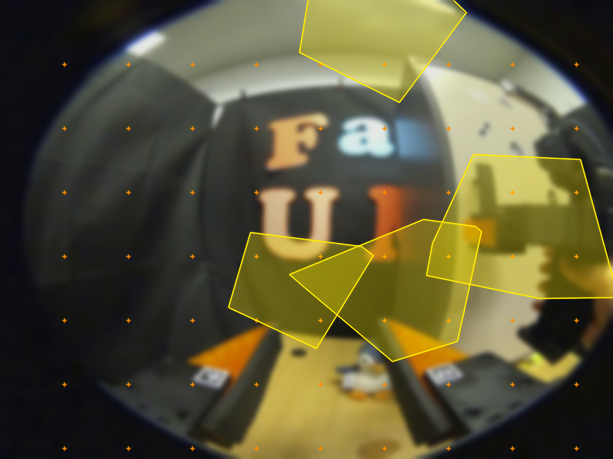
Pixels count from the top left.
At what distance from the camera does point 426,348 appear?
84 millimetres
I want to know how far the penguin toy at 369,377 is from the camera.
353 millimetres
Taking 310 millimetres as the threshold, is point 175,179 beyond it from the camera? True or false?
true
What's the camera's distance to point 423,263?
373 millimetres
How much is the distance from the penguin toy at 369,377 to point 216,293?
813 millimetres
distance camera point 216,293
903 millimetres
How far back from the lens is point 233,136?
943 millimetres
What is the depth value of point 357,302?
841 millimetres
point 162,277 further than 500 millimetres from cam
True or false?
true
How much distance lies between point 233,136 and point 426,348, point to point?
1171 millimetres
